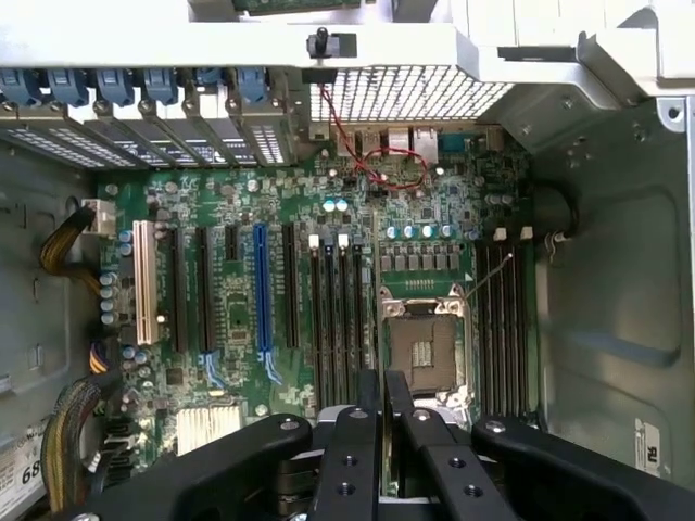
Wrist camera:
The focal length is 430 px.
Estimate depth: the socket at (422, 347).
About 0.32 m
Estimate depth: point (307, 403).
About 0.32 m
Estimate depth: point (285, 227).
About 0.31 m
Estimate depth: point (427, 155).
About 0.30 m
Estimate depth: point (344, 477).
About 0.08 m
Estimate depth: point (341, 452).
About 0.09 m
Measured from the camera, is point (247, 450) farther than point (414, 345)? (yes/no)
No
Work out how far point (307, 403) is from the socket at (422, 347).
About 0.10 m
